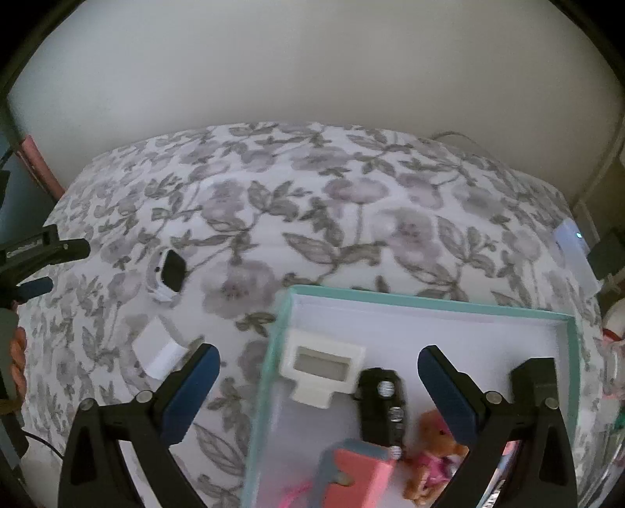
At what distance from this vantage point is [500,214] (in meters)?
0.230

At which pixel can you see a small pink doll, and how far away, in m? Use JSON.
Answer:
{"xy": [437, 460], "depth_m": 0.108}

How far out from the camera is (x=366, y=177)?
262 mm

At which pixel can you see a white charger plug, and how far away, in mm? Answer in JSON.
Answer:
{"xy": [158, 351], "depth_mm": 157}

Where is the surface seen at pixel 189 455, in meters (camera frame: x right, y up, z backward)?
(-0.107, -0.152, -0.138)

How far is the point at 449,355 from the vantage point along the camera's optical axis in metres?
0.163

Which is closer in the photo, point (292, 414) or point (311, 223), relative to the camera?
point (292, 414)

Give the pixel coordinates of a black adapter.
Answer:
(605, 254)

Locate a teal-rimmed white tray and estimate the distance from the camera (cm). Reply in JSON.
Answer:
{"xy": [425, 304], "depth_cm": 16.4}

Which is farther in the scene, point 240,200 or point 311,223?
point 240,200

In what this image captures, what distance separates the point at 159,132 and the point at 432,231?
2.008 feet

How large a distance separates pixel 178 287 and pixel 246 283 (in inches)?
2.84

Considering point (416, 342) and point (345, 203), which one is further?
point (345, 203)

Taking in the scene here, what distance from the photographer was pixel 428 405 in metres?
0.147

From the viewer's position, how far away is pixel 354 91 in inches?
11.69

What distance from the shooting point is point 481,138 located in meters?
0.290

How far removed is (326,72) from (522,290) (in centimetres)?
40.0

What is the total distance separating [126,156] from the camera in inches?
15.26

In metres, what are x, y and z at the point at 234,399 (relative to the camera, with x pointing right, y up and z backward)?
(-0.064, -0.098, -0.163)

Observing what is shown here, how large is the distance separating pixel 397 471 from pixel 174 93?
663 millimetres

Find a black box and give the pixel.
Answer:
(535, 381)

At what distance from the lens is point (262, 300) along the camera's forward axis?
0.200 m
